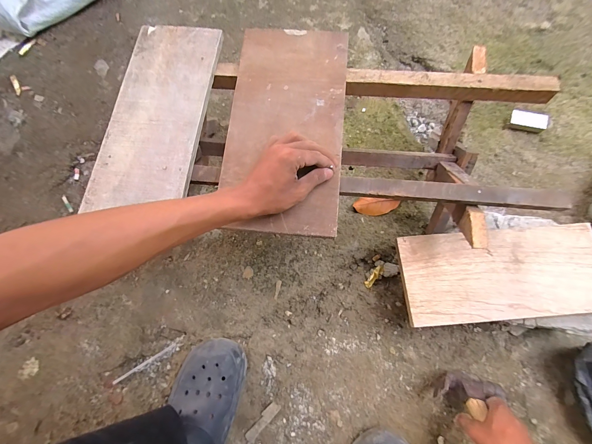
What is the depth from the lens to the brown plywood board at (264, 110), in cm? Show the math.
Edge pixels: (290, 29), (275, 232)
True size across the line of sight: about 31.1 cm
Size in the image = sqrt((290 - 275)^2 + (232 - 29)^2) = 204 px
Focal length: about 270 px
Distance from the camera = focal length * true size / size in the image = 270 * 31.1 / 204 = 41.2 cm
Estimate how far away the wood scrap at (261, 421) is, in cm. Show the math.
Edge pixels: (276, 403), (246, 441)
True size across the line of sight: about 8.7 cm
Size in the image = sqrt((276 - 246)^2 + (441 - 403)^2) = 48 px
Distance from the camera = focal length * true size / size in the image = 270 * 8.7 / 48 = 48.9 cm
